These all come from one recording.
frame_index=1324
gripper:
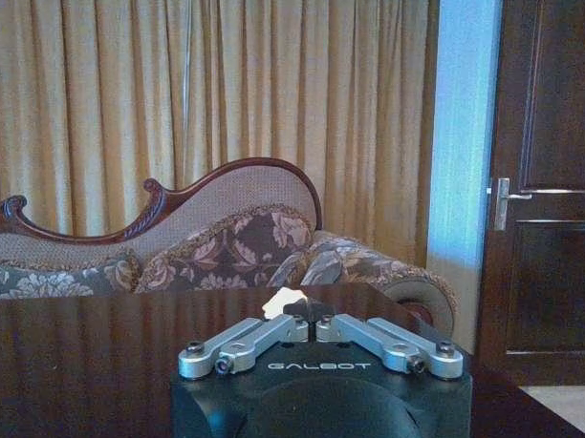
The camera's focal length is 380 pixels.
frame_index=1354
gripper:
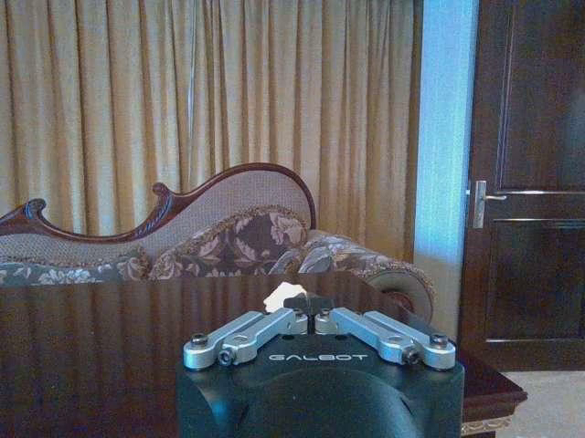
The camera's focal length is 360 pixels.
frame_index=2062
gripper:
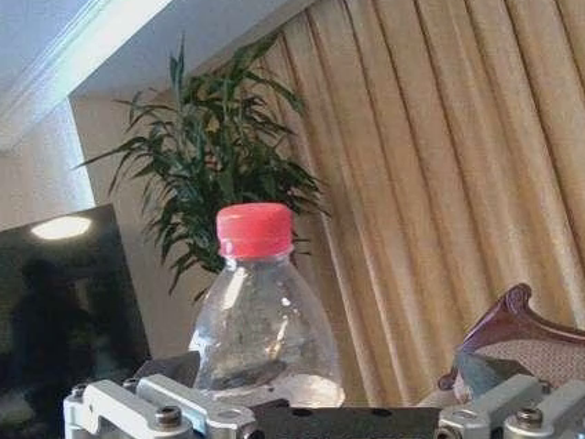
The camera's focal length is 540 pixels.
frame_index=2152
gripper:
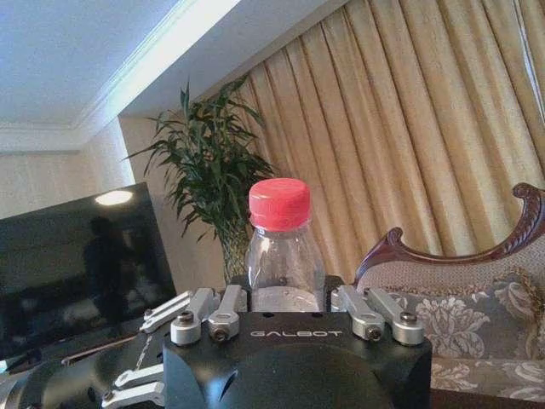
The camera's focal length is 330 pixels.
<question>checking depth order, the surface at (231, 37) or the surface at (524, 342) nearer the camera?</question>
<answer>The surface at (524, 342).</answer>
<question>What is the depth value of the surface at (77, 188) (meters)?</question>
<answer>Approximately 3.01 meters.</answer>
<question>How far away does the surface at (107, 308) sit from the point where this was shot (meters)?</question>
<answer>Approximately 2.18 meters.</answer>
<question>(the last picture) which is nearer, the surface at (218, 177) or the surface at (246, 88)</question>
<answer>The surface at (218, 177).</answer>
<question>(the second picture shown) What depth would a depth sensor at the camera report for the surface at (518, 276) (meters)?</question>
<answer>Approximately 1.77 meters.</answer>
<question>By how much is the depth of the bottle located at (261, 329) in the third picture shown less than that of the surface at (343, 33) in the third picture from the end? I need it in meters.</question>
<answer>2.21 meters.</answer>
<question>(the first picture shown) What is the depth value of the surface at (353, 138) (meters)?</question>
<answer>Approximately 2.48 meters.</answer>
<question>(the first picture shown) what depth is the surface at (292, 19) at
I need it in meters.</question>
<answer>Approximately 2.28 meters.</answer>
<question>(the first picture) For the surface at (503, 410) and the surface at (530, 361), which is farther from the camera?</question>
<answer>The surface at (530, 361).</answer>
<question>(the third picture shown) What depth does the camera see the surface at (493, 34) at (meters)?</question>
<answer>Approximately 2.09 meters.</answer>
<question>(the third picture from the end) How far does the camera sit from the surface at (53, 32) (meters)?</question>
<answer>Approximately 2.03 meters.</answer>
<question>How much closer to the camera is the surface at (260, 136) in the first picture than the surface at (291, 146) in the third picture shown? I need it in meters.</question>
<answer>0.48 meters.</answer>
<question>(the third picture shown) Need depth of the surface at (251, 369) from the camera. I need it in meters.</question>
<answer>Approximately 0.23 meters.</answer>
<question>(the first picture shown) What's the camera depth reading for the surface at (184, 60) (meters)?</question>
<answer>Approximately 2.13 meters.</answer>
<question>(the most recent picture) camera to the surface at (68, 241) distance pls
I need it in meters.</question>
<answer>Approximately 2.22 meters.</answer>
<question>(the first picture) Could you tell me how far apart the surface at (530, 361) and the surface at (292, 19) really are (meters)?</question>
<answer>Approximately 2.26 meters.</answer>
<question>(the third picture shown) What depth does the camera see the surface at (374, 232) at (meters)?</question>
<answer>Approximately 2.54 meters.</answer>
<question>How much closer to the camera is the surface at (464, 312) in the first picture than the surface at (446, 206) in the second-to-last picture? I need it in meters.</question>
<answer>0.46 meters.</answer>
